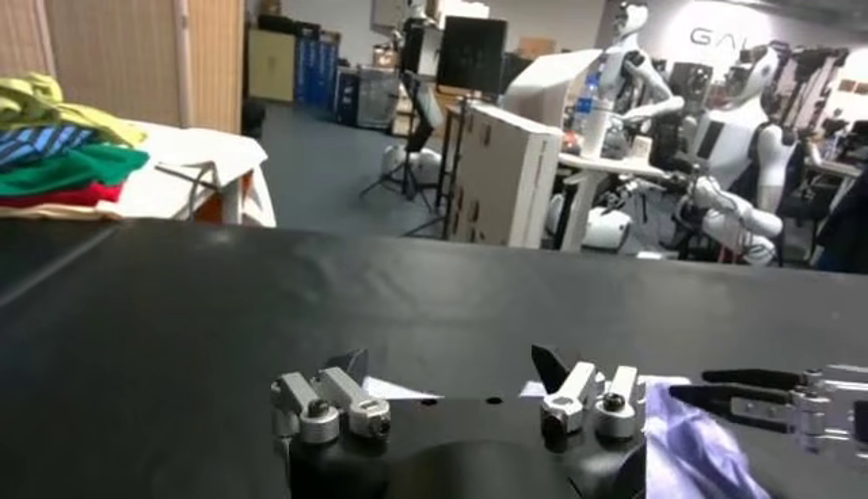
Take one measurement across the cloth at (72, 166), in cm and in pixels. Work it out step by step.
True span ≈ 4.7 cm
Opposite edges: (71, 149), (75, 186)
Apparent span = √((75 - 71)² + (186 - 149)²) = 37 px
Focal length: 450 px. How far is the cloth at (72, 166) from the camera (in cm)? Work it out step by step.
Distance = focal length · true span / apparent span = 450 · 4.7 / 37 = 57.2 cm
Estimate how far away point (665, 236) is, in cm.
355.8
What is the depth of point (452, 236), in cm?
208.9
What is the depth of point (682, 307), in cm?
55.8
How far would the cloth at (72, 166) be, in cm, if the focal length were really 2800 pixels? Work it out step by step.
Distance = focal length · true span / apparent span = 2800 · 4.7 / 37 = 355.7 cm
